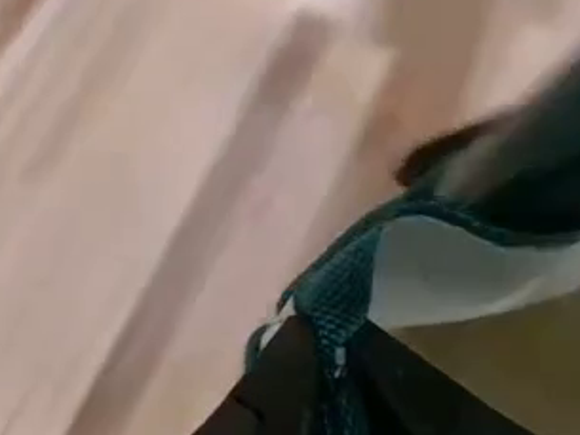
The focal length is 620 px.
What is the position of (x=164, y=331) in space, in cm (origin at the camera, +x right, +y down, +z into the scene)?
(-4.2, 3.9, 20.6)

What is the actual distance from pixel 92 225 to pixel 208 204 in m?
0.041

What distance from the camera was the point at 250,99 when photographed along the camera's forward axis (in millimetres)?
236

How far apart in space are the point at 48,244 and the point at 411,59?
0.518 feet

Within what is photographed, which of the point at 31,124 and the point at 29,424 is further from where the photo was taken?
the point at 31,124

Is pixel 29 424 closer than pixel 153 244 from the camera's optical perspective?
Yes

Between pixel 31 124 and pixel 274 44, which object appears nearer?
pixel 31 124

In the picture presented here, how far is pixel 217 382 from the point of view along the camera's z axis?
204 millimetres

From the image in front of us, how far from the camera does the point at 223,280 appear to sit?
0.214 m

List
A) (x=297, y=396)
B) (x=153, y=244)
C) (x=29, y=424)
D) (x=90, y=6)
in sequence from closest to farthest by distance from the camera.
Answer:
(x=297, y=396)
(x=29, y=424)
(x=153, y=244)
(x=90, y=6)

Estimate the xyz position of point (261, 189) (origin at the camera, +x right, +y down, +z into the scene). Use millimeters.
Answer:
(-11, -10, 226)

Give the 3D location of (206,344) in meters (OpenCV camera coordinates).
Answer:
(-0.028, 0.043, 0.207)

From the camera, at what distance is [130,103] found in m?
0.227

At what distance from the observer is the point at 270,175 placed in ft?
0.750

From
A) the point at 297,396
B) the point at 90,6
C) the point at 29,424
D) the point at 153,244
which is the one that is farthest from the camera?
the point at 90,6

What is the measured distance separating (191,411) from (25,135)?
112 mm

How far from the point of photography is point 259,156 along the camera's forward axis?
23.0cm

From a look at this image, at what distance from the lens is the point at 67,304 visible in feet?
0.664

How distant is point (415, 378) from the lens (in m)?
0.078

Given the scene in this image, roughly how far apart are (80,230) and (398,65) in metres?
0.140

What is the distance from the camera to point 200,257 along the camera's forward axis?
215 mm

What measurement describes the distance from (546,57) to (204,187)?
15.8 cm
